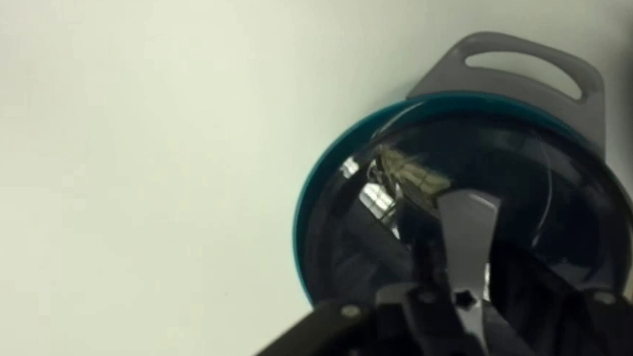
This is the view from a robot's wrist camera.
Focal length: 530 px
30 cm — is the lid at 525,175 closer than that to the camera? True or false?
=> true
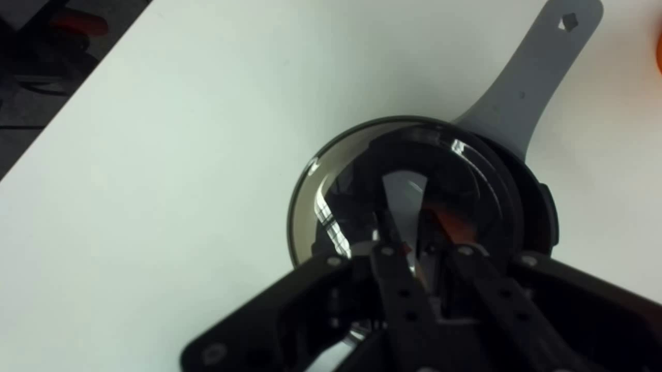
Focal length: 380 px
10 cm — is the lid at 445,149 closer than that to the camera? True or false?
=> false
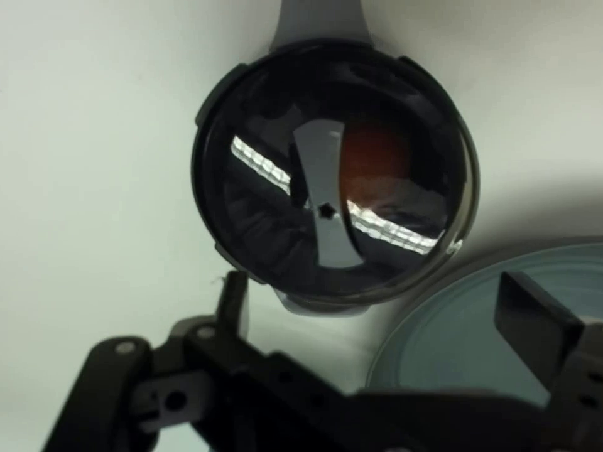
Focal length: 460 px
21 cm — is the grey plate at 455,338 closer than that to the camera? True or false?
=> false
